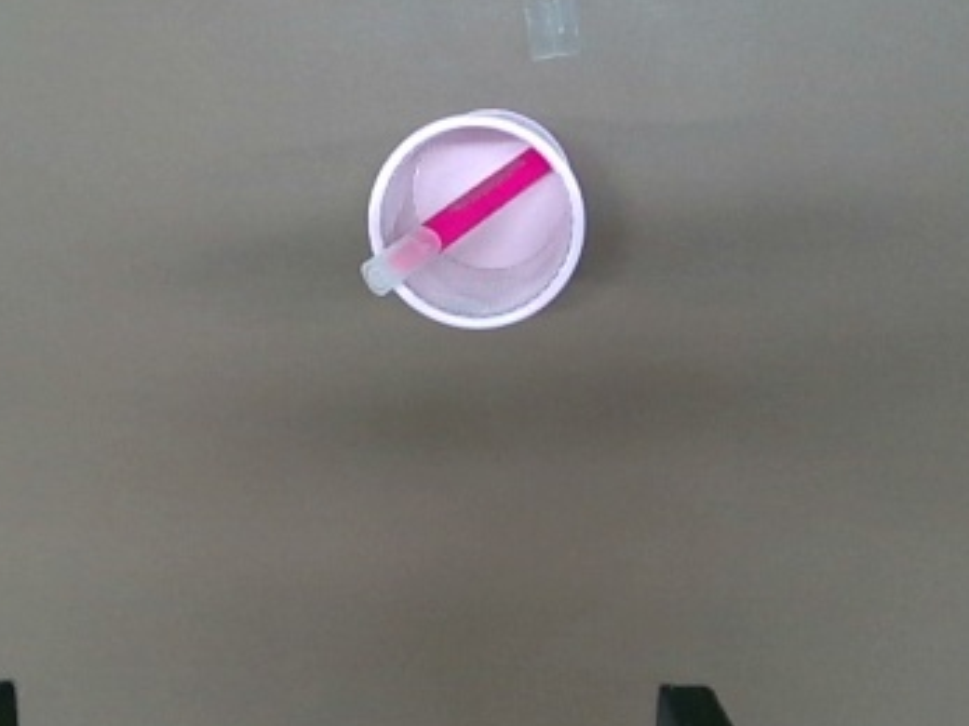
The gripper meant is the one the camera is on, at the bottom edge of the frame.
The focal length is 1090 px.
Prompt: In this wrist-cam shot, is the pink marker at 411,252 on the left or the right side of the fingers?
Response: Right

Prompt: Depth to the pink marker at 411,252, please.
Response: Roughly 45.7 cm

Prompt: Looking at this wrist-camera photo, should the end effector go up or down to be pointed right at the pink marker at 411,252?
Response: Up

